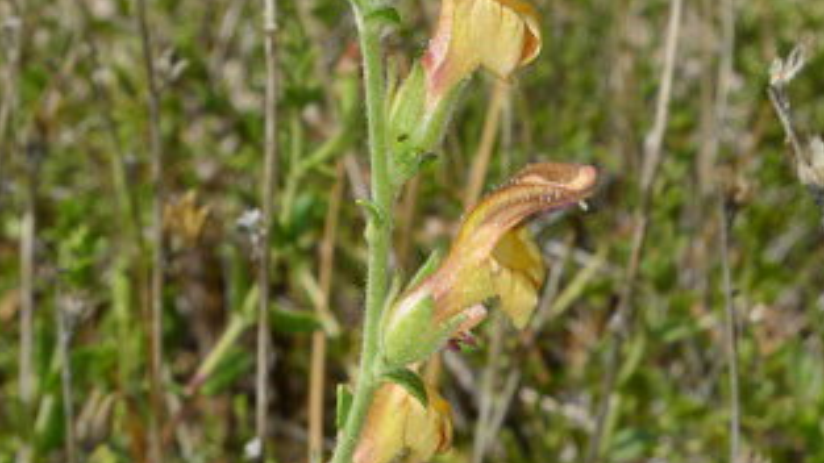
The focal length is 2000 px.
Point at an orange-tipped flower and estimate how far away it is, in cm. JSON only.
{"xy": [485, 264], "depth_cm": 12.7}
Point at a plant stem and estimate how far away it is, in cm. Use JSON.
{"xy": [354, 419], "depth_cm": 12.4}
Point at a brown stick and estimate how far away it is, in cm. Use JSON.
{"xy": [151, 122], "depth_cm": 16.5}
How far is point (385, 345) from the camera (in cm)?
12.3
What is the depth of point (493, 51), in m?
0.125
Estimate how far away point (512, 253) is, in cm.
12.8
